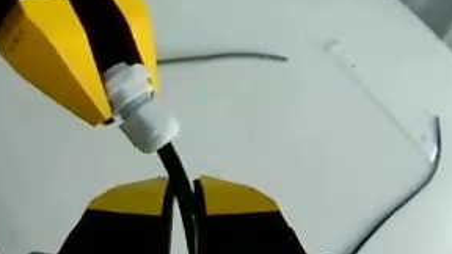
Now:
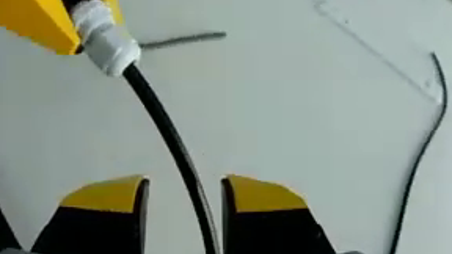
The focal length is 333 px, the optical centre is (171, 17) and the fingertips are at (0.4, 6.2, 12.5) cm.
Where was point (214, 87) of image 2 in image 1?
[218, 113]
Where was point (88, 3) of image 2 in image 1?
[126, 70]
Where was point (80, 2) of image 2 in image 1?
[117, 65]
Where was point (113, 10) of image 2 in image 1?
[151, 72]
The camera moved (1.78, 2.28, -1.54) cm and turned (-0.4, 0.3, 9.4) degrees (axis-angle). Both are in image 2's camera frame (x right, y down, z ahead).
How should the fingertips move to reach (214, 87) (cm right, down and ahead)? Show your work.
Match in image 1: (218, 113)
Lens distortion: too large to triangulate
Estimated depth: about 38.7 cm
Right of the camera: about 5.1 cm
Down from the camera: about 8.3 cm
Offset = (right, down, depth) - fingertips = (5.1, 8.3, 38.7) - (0.4, 6.2, 12.5) = (4.7, 2.1, 26.2) cm
Would closing now pinch that exact spot? no
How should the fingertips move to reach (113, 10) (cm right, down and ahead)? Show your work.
Match in image 1: (151, 72)
Lens distortion: small
Without the rotation = (151, 72) rotated by (0.4, -0.3, -9.4) degrees = (158, 72)
Parallax in y = 72 - 10 = 62 px
Pixels from centre = 72 - 17 = 55 px
Depth = (focal length * move down - pixels from centre * move ahead) / parallax = (333 * 2.28 - 55 * (-1.54)) / 62 = (759.24 - (-84.7)) / 62 = 843.94 / 62 = 13.6 cm
Right of the camera = (x - centre x) * depth / focal length = (113 - 171) * 13.6 / 333 = -2.4 cm
Down from the camera = (y - centre y) * depth / focal length = (10 - 17) * 13.6 / 333 = -0.3 cm
Offset = (right, down, depth) - fingertips = (-2.4, -0.3, 13.6) - (0.4, 6.2, 12.5) = (-2.8, -6.5, 1.1) cm
Would closing now pinch that exact spot? no
